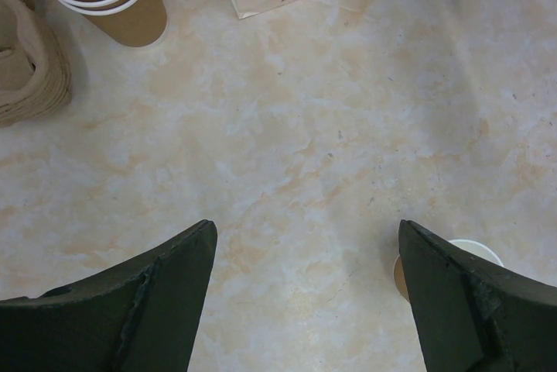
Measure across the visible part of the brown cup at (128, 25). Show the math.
Physical size ≈ 6.4 cm
Edge pixels: (105, 32), (166, 16)
Size in the image = √((166 − 105)² + (32 − 16)²) = 63 px
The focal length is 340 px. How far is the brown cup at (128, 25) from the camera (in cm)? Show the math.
Depth = focal length × physical size / size in the image = 340 × 6.4 / 63 = 34.5 cm
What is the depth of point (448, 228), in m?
0.38
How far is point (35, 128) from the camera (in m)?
0.35
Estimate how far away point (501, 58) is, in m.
0.41
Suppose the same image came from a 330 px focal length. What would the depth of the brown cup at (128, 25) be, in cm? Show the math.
Depth = focal length × physical size / size in the image = 330 × 6.4 / 63 = 33.5 cm
